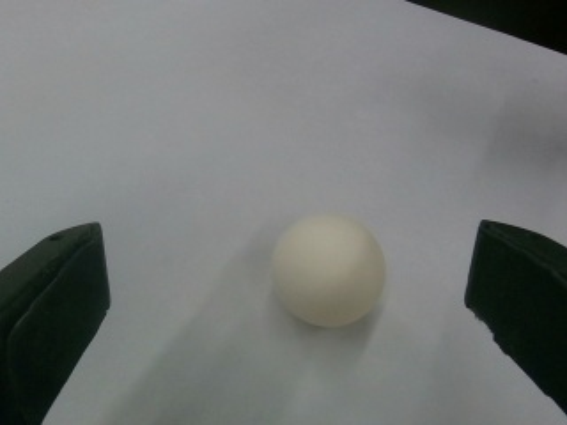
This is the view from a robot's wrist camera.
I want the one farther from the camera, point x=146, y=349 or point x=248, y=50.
point x=248, y=50
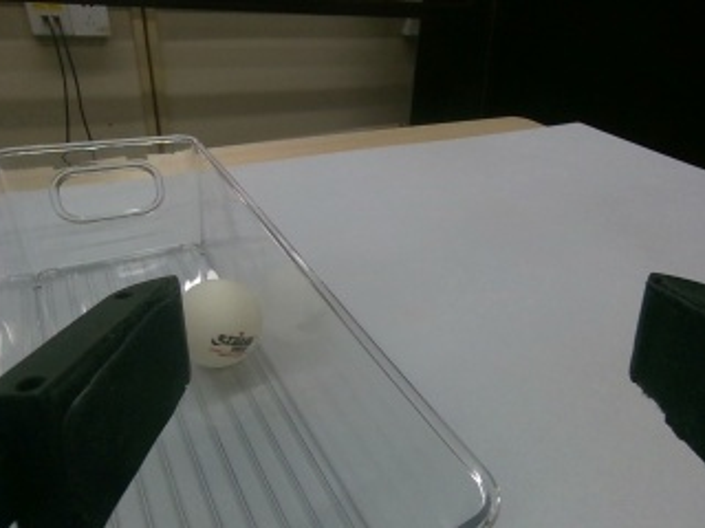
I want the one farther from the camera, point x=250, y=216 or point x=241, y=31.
point x=241, y=31
